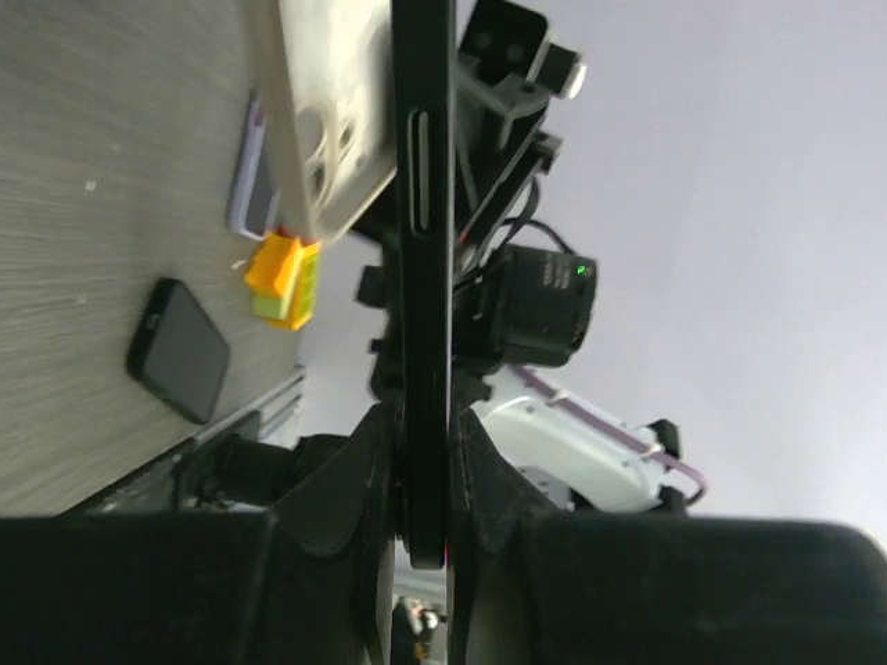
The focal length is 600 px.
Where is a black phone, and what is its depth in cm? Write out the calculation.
Location: (179, 352)
Edge pixels: (165, 401), (197, 302)
Span in the image = sqrt((197 - 165)^2 + (401 - 302)^2) = 104 px
True span ≈ 7.7 cm
Depth = focal length * true span / span in the image = 600 * 7.7 / 104 = 44.4 cm
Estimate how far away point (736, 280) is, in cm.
84.9
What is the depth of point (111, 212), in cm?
34.1
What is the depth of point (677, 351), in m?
0.866
